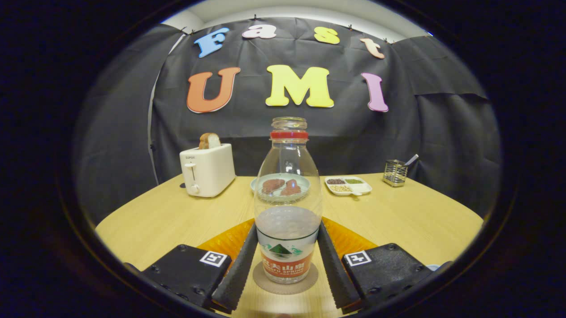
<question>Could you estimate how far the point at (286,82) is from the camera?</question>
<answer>Around 652 millimeters</answer>
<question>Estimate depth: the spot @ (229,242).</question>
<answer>Around 92 millimeters</answer>
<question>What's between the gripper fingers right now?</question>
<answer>a clear plastic bottle</answer>
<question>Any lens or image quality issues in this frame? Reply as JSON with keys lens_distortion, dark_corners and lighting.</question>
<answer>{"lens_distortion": "strong fisheye", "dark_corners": true, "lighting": "bright enough to see the table clearly"}</answer>
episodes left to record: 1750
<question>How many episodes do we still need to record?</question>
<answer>There are 1750 episodes left to record.</answer>
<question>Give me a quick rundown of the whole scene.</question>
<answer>A wrist-view fisheye shot of a light wood table, with an open clear bottle in front and a white toaster, a plate of food, a divided tray and a small wire basket further back. Behind the table is a black cloth backdrop with big colorful letters reading "Fast UMI".</answer>
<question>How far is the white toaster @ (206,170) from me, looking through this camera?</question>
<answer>Around 385 millimeters</answer>
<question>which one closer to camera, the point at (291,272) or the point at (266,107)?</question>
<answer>The point at (291,272)</answer>
